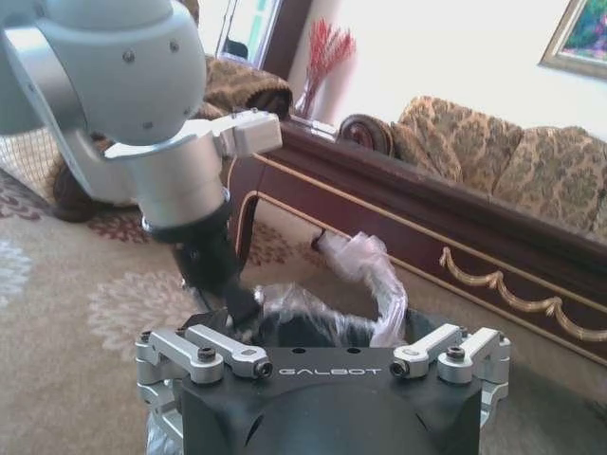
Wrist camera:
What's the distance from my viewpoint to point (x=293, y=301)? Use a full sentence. In camera coordinates, point (x=293, y=301) has a depth of 36.4cm.
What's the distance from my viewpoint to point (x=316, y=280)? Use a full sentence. In camera coordinates, point (x=316, y=280) has a depth of 140.2cm.
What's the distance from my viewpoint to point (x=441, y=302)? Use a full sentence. In camera coordinates, point (x=441, y=302) has a depth of 161.8cm.
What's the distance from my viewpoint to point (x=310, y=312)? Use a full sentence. In camera coordinates, point (x=310, y=312) has a depth of 36.2cm.
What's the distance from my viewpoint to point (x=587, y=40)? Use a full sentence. In camera coordinates, point (x=587, y=40) has a depth of 224.2cm.
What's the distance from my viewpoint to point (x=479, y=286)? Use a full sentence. In camera coordinates, point (x=479, y=286) has a depth of 77.3cm.
